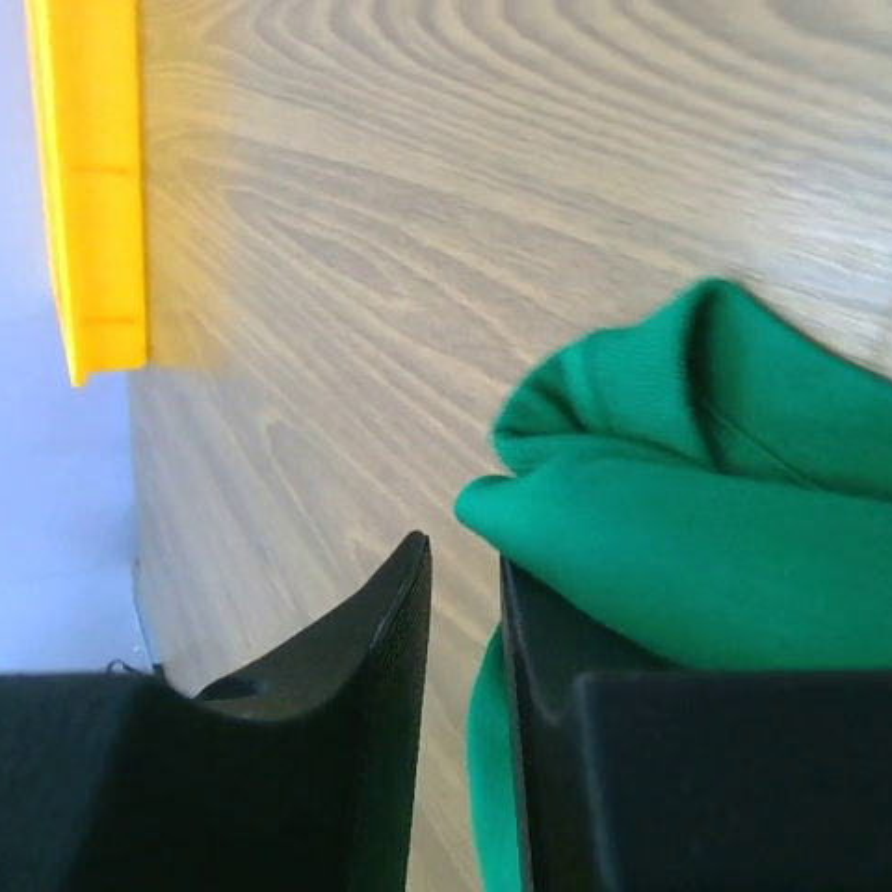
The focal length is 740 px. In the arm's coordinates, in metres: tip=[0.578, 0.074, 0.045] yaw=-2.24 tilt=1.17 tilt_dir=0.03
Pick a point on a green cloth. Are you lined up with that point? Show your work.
Green cloth: pixel (749, 502)
Where the gripper would land, going straight down: (554, 532)
Offset right in the image ≈ 0.061 m
Offset up in the image ≈ 0.016 m
Image right, in the arm's axes = (cos(yaw), sin(yaw)) = (cos(-2.24), sin(-2.24)) = (-0.620, -0.784)
Image up, in the arm's axes = (-sin(yaw), cos(yaw)) = (0.784, -0.620)
Move = offset right · image right + offset up · image up = 0.061 · (-0.620, -0.784) + 0.016 · (0.784, -0.620) = (-0.025, -0.058) m
New position = tip + move = (0.578, 0.074) + (-0.025, -0.058) = (0.553, 0.016) m
Distance to move = √((-0.025)² + (-0.058)²) = 0.063 m
Lined up (within 0.02 m)? 0.063 ≥ 0.02, so no
